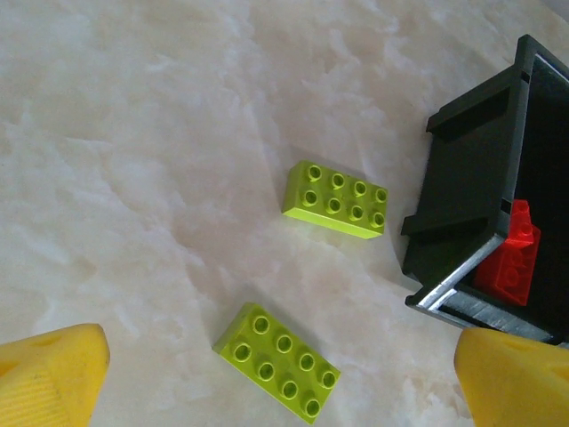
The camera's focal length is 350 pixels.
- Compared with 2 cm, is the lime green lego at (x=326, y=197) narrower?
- No.
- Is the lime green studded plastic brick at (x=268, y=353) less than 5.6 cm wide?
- Yes.
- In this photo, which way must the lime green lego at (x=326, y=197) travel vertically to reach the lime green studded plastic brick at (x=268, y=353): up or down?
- Down.
